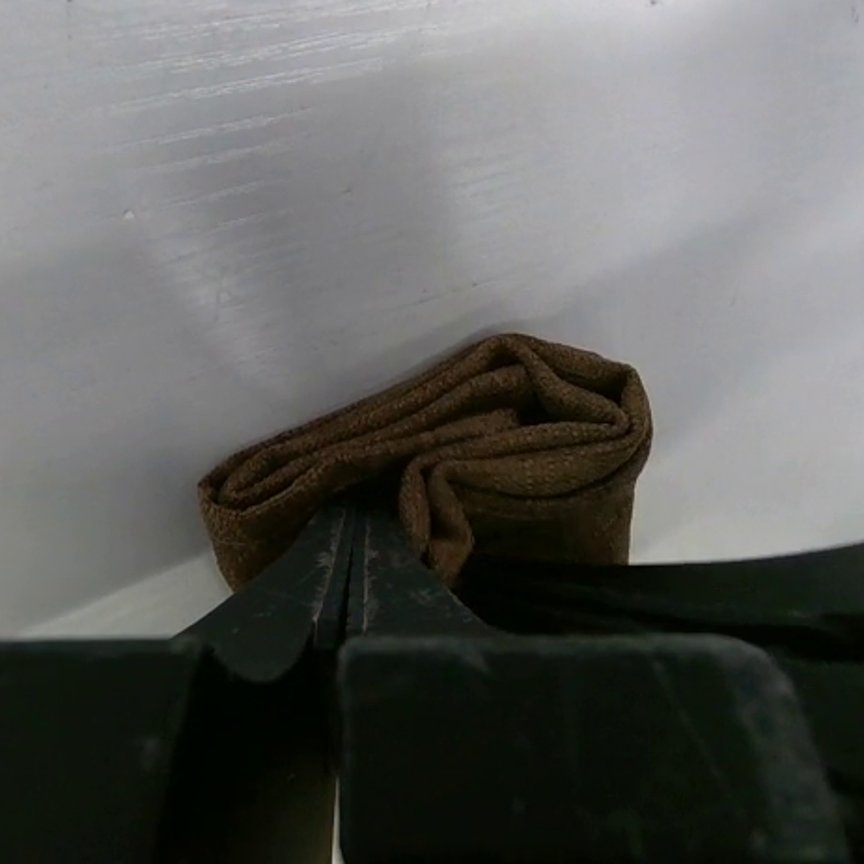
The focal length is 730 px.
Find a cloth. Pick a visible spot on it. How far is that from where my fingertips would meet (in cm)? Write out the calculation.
Where the fingertips would meet: at (359, 506), depth ≈ 14.9 cm
Cloth: at (508, 452), depth ≈ 13.8 cm
Forward = object depth - fingertip depth = 13.8 - 14.9 = -1.1 cm
Right of the fingertips ≈ 2.9 cm
Down from the fingertips ≈ -1.1 cm
Total distance = sqrt(forward^2 + right^2 + down^2) = sqrt((-1.1)^2 + 2.9^2 + (-1.1)^2) = 3.3 cm
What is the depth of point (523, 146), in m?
0.13
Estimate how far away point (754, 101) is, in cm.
15.5
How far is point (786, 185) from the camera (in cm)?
17.5
